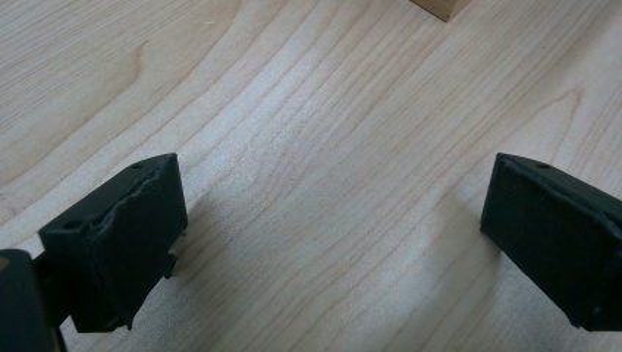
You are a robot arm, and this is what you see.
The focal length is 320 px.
Prompt: Pixel (x=116, y=294) and pixel (x=197, y=321): distance in cm? Leave out the unit.
Response: 3.1

Prompt: Please estimate how far pixel (x=395, y=176) lies from pixel (x=123, y=140). I need it in cm. Leave out the unit.
Response: 9.1

Prompt: Judging by depth only, is pixel (x=197, y=321) nearer to the viewer than pixel (x=116, y=294)? True or false?
Response: False

Prompt: Tell me how far it is between pixel (x=575, y=118) and pixel (x=134, y=115). I need it in cm. Leave out the unit.
Response: 15.5

Prompt: Guess how far pixel (x=123, y=140) is from the lens. I need it in cm. Leave out the unit.
Response: 10.6

Prompt: Work out how far pixel (x=544, y=248) is from the camera's viewpoint. I need it in cm. Leave out the unit.
Response: 6.6

Prompt: What's the z-distance of pixel (x=395, y=176) from the camera in cm? Leave out the unit.
Response: 10.2

Prompt: Give the depth of pixel (x=134, y=115) relative to the camera. I need it in cm. Leave out the unit.
Response: 11.0

